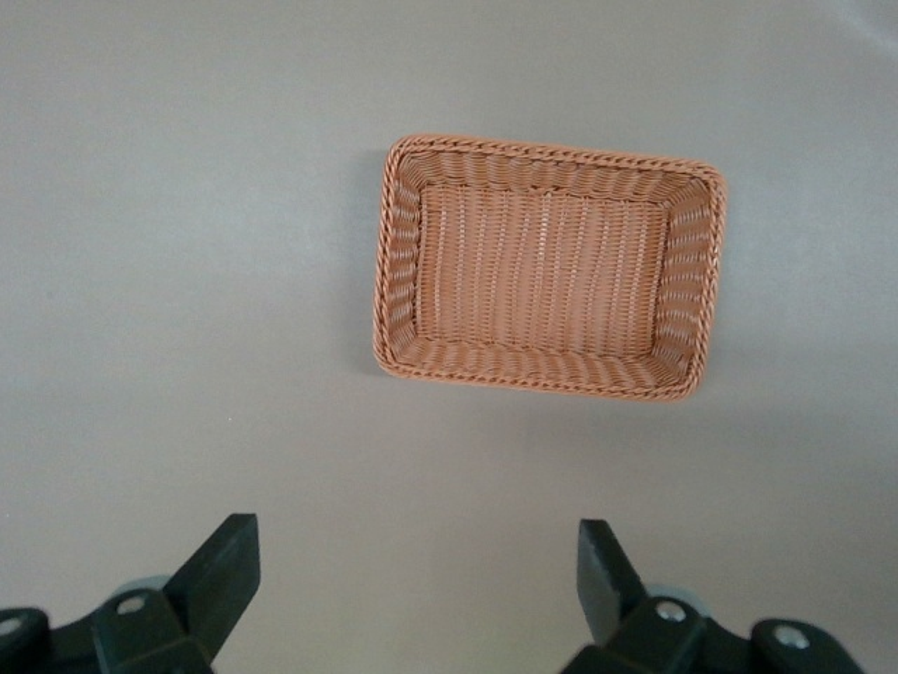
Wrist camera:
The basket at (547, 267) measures 24.4 cm across.
